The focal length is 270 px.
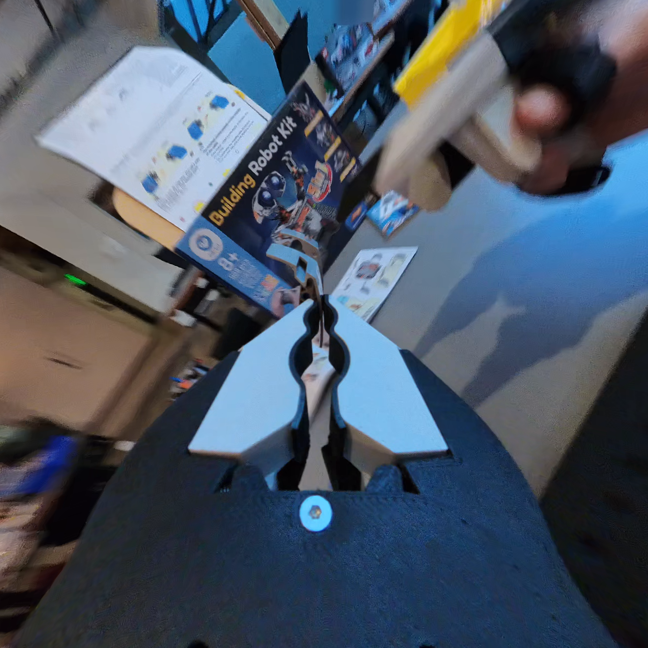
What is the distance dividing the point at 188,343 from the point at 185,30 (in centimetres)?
409.1

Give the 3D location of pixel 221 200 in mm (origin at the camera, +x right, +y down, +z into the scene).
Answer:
(-152, -183, 403)

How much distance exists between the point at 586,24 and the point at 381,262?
29.2cm

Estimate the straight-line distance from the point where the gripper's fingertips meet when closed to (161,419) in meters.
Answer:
0.099

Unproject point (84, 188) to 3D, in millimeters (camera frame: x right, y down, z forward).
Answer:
(-3085, -1739, 3497)

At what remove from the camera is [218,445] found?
0.217 ft

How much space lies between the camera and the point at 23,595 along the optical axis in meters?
1.868

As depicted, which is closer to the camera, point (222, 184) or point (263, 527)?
point (263, 527)

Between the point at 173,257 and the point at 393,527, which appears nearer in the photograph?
the point at 393,527

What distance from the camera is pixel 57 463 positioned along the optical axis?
165.3 cm

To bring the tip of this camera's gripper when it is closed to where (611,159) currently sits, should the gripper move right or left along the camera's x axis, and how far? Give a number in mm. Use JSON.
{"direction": "right", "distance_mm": 261}

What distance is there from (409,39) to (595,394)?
3.464 meters

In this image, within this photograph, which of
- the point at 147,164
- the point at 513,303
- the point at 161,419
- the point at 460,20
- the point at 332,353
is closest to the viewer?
the point at 161,419

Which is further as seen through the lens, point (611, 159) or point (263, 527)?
point (611, 159)

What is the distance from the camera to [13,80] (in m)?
2.918

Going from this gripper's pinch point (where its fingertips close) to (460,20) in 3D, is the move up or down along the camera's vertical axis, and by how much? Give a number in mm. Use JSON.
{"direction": "up", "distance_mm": 568}

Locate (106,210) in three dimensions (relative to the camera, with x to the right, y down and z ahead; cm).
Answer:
(-293.0, -152.5, 366.2)

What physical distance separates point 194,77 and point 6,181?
177.70 inches

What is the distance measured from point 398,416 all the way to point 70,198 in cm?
496.2

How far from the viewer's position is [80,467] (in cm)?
181.0

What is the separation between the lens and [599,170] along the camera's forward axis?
0.161 metres

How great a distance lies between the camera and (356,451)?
70 millimetres

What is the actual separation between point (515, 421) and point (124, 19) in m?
5.475

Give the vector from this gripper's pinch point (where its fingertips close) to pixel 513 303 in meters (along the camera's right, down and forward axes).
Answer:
(0.166, -0.004, 0.085)

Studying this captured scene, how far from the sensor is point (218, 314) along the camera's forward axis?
371.3cm

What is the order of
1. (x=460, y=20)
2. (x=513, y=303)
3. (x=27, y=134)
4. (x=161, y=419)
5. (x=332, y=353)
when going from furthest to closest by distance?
(x=27, y=134)
(x=460, y=20)
(x=513, y=303)
(x=332, y=353)
(x=161, y=419)

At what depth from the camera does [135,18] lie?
332.9cm
